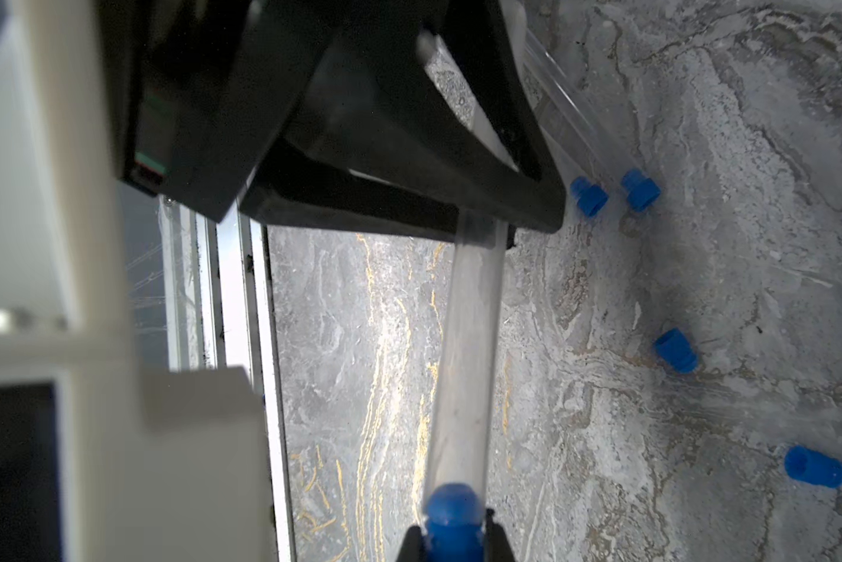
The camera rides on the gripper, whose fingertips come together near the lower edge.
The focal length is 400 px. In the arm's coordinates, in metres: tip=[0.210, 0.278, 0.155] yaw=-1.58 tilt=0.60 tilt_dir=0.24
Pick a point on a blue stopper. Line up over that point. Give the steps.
Blue stopper: at (455, 561)
Spot straight below the gripper: (469, 552)
Gap right in the image ≈ 0.000 m
Gap up in the image ≈ 0.003 m
Image right, in the arm's axes = (cos(yaw), sin(yaw)) = (cos(-1.58), sin(-1.58)) = (-0.009, -1.000)
Image up, in the arm's axes = (-sin(yaw), cos(yaw)) = (1.000, -0.009)
Move = gap right · image right + gap up · image up = 0.000 · (-0.009, -1.000) + 0.003 · (1.000, -0.009) = (0.003, 0.000) m
Target = tip + move = (0.210, 0.278) + (0.003, 0.000) = (0.213, 0.278) m
Distance to move = √(0.003² + 0.000²) = 0.003 m
Lined up to begin with (within 0.02 m)? 0.003 < 0.02, so yes
